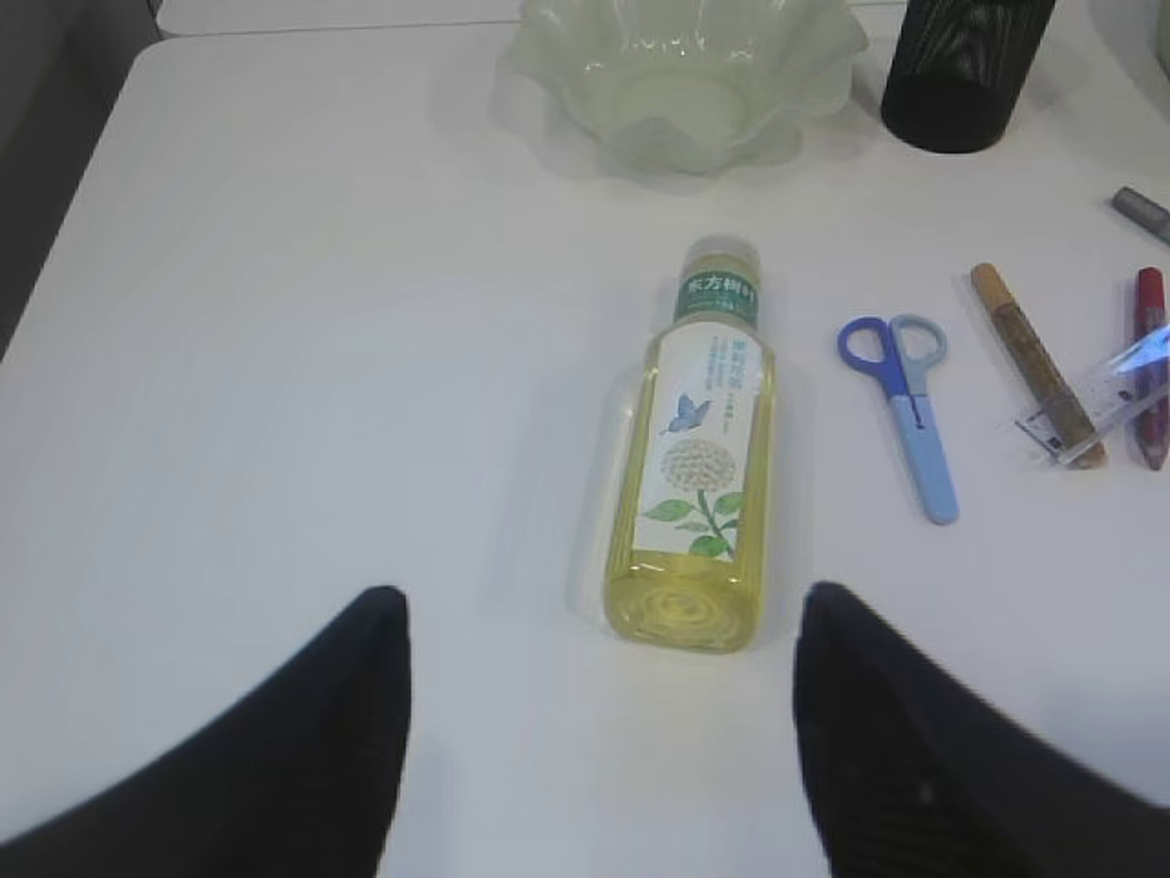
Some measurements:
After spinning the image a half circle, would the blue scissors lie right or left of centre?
Left.
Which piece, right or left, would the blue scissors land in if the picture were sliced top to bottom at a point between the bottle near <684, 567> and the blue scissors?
Right.
